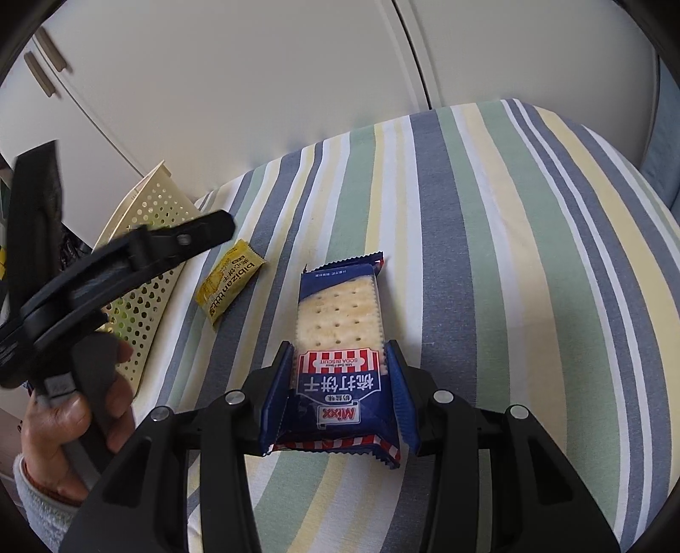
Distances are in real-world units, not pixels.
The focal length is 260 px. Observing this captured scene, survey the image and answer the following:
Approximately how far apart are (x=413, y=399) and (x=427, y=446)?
18mm

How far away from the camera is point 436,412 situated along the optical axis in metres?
0.07

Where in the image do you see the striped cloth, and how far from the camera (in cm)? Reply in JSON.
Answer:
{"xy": [488, 238], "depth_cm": 15.1}

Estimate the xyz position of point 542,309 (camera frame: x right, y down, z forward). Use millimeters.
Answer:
(115, 16, 116)

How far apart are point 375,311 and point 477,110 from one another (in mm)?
255

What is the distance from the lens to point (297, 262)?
0.677ft

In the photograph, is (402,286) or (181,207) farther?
(181,207)

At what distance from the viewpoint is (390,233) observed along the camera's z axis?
18.4cm

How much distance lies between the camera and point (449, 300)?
14.4cm

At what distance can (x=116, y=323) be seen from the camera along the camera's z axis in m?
0.19

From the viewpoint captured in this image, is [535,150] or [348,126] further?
[348,126]

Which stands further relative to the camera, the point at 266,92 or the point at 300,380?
the point at 266,92

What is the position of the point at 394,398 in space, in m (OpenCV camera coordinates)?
(0.022, 0.047, 0.097)

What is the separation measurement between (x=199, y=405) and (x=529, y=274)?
0.26 metres

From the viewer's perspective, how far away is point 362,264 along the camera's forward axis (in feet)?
0.52

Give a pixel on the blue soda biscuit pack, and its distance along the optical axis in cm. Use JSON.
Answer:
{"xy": [340, 365], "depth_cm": 11.2}

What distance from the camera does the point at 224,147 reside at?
0.994 ft

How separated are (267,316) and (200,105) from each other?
28.2cm

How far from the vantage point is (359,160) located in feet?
0.80
